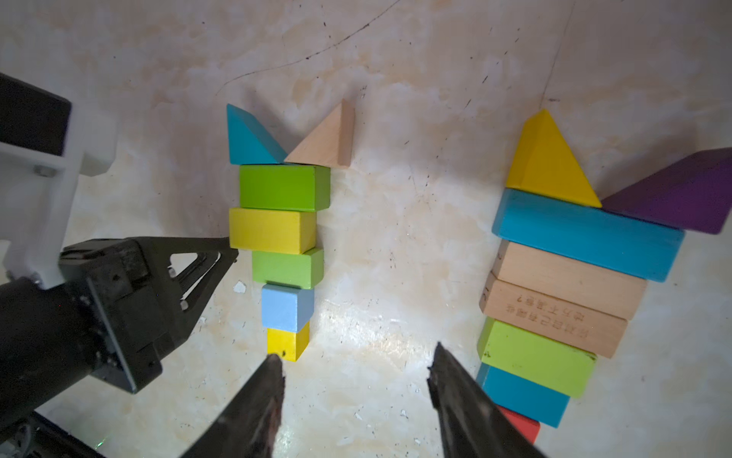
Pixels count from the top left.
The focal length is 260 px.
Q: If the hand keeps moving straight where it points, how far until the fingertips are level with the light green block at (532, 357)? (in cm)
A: ~5.0 centimeters.
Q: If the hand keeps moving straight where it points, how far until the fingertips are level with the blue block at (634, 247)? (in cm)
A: ~6.3 centimeters.
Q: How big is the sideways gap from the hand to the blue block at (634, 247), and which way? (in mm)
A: Right 156 millimeters.
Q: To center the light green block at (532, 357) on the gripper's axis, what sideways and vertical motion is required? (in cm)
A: Right 11.2 centimeters / down 5.9 centimeters.
